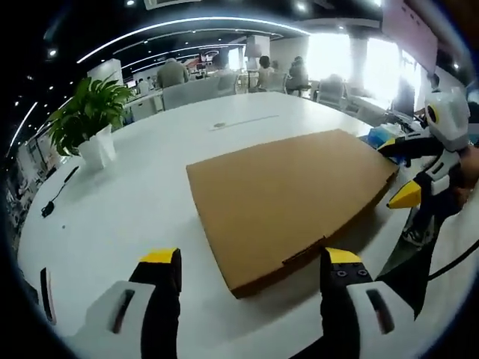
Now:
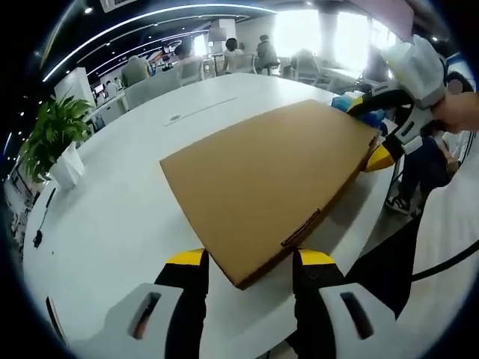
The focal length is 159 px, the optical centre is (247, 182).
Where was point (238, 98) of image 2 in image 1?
[278, 117]
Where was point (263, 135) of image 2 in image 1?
[321, 154]
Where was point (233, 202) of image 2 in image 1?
[308, 203]
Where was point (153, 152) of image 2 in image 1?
[196, 153]
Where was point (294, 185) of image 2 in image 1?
[350, 196]
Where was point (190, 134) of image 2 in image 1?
[235, 144]
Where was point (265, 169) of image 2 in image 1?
[328, 181]
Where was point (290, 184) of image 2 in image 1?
[347, 195]
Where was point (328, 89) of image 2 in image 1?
[357, 117]
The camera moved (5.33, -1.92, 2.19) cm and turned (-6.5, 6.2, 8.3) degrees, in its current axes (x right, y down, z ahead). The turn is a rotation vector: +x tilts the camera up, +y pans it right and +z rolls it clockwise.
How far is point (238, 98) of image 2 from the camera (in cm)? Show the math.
In image 1: (278, 117)
Lens distortion: too large to triangulate
Estimated depth ≈ 54.7 cm
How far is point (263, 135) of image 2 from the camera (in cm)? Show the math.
In image 1: (321, 154)
Lens distortion: too large to triangulate
Estimated depth ≈ 18.3 cm
